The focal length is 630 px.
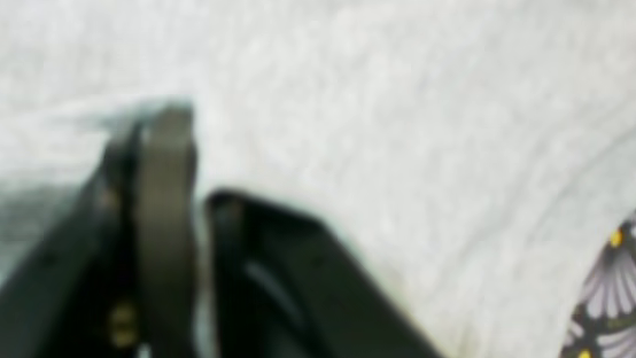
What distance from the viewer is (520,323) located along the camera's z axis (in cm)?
21.0

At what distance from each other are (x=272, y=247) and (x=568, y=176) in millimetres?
154

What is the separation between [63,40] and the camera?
0.180 m

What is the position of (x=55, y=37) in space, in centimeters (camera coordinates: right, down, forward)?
(-7.8, -4.3, 17.9)

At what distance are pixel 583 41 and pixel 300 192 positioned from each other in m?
0.103

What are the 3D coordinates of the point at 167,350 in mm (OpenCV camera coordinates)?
(-23, 27, 94)

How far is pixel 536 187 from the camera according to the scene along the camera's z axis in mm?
215

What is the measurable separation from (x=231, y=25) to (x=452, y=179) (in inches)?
3.28

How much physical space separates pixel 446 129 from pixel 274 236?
0.128 meters

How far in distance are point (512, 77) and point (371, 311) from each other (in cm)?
15.4

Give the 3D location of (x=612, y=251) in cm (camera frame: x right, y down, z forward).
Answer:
(9.1, 2.4, 22.1)

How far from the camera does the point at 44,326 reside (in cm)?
6.7

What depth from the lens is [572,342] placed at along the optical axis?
21.3cm

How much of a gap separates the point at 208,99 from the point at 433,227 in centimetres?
8.0

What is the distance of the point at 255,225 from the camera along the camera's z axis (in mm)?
93

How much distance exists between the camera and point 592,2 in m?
0.221

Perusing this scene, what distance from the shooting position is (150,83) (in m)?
0.185

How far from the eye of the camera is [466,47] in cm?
21.1
